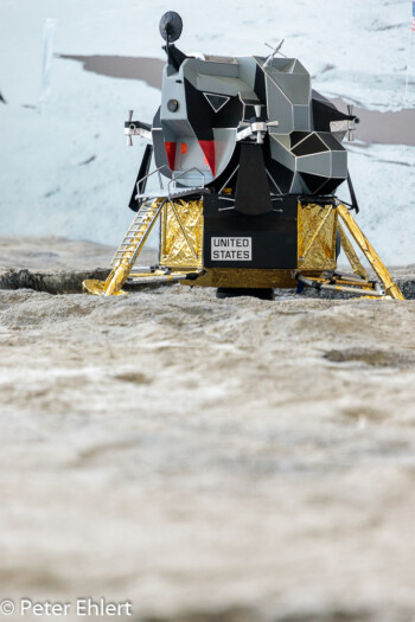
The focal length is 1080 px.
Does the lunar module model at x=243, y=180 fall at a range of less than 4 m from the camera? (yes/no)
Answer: Yes.
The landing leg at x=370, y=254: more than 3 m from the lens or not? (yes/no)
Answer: No.
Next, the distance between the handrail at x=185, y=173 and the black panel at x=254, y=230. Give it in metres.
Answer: They're about 0.2 m apart.
